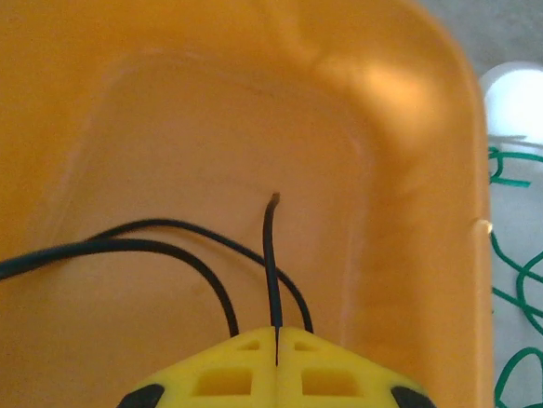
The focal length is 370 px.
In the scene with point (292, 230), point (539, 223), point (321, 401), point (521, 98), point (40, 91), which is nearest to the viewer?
point (321, 401)

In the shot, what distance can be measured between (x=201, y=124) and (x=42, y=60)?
0.065 m

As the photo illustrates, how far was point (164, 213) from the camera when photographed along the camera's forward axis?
0.503 feet

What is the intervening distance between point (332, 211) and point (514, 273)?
0.373 ft

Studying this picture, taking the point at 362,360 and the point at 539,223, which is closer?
the point at 362,360

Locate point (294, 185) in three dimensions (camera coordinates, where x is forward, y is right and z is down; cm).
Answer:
(17.4, 1.1, -0.8)

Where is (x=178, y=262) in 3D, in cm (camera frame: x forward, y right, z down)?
(14.9, -3.8, 2.4)

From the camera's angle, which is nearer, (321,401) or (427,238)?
(321,401)

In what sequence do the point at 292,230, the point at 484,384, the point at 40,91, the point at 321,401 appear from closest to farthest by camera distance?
the point at 321,401
the point at 484,384
the point at 40,91
the point at 292,230

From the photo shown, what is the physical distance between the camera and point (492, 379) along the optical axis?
0.099 metres

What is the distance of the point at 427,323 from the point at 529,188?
0.151 m

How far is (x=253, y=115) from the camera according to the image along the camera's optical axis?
0.587ft

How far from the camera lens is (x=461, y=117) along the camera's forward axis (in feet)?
0.459

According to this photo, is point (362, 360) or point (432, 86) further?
point (432, 86)

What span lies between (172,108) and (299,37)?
6.5cm

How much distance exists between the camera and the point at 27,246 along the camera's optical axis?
134mm

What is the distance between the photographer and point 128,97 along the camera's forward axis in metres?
0.163

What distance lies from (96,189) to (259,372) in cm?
11.2

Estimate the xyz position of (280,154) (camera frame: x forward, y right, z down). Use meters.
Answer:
(0.177, 0.004, -0.024)

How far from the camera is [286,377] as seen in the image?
2.60 inches

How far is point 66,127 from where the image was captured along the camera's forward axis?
148 millimetres

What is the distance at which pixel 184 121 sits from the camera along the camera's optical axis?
0.169 meters
